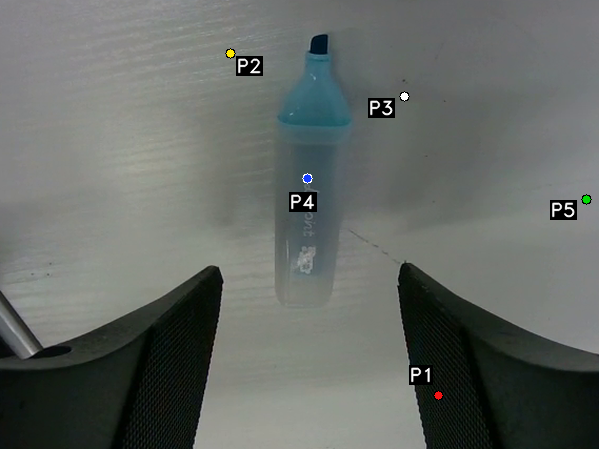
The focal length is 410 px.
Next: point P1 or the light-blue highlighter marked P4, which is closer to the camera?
point P1
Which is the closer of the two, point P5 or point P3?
point P3
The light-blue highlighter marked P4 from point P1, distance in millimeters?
76
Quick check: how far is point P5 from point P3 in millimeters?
87
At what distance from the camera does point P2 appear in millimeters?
126
